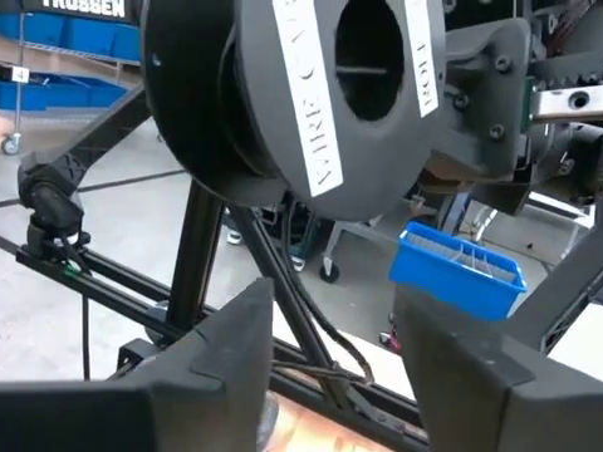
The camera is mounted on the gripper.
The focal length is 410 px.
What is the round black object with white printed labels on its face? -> A large spool
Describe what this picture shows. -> A black gripper's jaws point toward a labeled black spool and a black metal frame in a workshop with blue bins in the background.
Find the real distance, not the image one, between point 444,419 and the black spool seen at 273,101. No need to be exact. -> around 7 centimeters
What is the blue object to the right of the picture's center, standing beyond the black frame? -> Bin
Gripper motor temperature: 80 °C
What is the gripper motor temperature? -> The gripper motor temperature is 80 °C.
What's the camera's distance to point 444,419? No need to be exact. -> around 8 centimeters
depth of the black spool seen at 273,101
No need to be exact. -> around 6 centimeters
